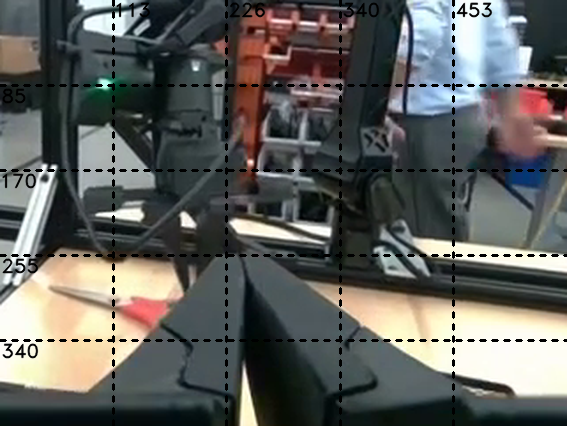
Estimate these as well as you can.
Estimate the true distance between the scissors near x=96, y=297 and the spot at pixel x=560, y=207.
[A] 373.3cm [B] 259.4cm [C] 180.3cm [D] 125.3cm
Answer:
[B] 259.4cm
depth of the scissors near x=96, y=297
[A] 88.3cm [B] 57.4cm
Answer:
[B] 57.4cm
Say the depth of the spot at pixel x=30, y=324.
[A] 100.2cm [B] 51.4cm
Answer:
[B] 51.4cm
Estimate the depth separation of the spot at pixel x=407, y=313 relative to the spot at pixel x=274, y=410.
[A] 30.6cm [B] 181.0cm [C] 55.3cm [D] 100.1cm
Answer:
[C] 55.3cm
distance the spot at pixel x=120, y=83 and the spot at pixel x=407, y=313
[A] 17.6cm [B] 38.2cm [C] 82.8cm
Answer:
[B] 38.2cm
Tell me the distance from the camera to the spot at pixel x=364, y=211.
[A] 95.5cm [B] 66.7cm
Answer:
[B] 66.7cm
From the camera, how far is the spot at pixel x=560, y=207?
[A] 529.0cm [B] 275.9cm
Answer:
[B] 275.9cm
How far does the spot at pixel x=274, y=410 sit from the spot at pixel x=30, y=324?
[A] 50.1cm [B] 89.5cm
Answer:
[A] 50.1cm
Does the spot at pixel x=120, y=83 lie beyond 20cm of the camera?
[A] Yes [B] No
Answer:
[A] Yes
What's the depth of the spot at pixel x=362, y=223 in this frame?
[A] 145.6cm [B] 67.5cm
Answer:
[B] 67.5cm
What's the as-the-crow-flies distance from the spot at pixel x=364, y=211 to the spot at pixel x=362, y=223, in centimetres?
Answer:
1.6cm
